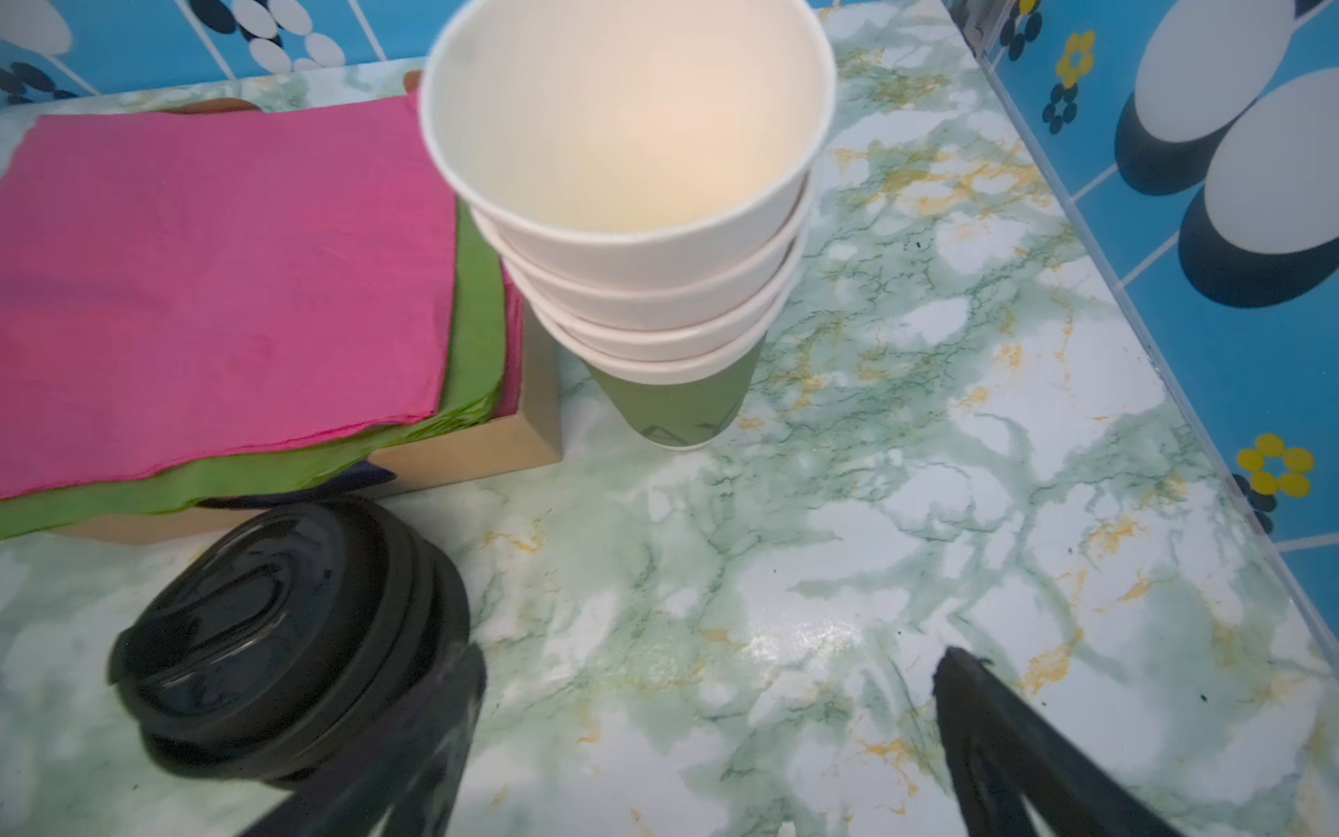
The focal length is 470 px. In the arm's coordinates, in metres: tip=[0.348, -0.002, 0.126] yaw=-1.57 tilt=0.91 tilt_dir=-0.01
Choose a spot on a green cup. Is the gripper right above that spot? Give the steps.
Green cup: at (681, 416)
Going straight down, the gripper lands at: (700, 655)
Error right in the image ≈ -0.007 m
Error up in the image ≈ 0.078 m
Image right, in the arm's axes = (cos(yaw), sin(yaw)) = (cos(-1.57), sin(-1.57)) = (0.001, -1.000)
Image up, in the arm's axes = (-sin(yaw), cos(yaw)) = (1.000, 0.001)
Move = error right × image right + error up × image up = -0.007 × (0.001, -1.000) + 0.078 × (1.000, 0.001) = (0.078, 0.007) m
Target = tip + move = (0.348, -0.002) + (0.078, 0.007) = (0.426, 0.005) m
Distance to move = √(0.078² + 0.007²) = 0.078 m
Lined up (within 0.02 m)? 0.078 ≥ 0.02, so no
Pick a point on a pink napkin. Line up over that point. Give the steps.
Pink napkin: at (230, 254)
Going straight down, the gripper lands at: (700, 655)
Error right in the image ≈ -0.214 m
Error up in the image ≈ 0.157 m
Image right, in the arm's axes = (cos(yaw), sin(yaw)) = (cos(-1.57), sin(-1.57)) = (0.001, -1.000)
Image up, in the arm's axes = (-sin(yaw), cos(yaw)) = (1.000, 0.001)
Move = error right × image right + error up × image up = -0.214 × (0.001, -1.000) + 0.157 × (1.000, 0.001) = (0.157, 0.214) m
Target = tip + move = (0.348, -0.002) + (0.157, 0.214) = (0.505, 0.212) m
Distance to move = √(0.157² + 0.214²) = 0.265 m
Lined up already (within 0.02 m)? 0.265 ≥ 0.02, so no
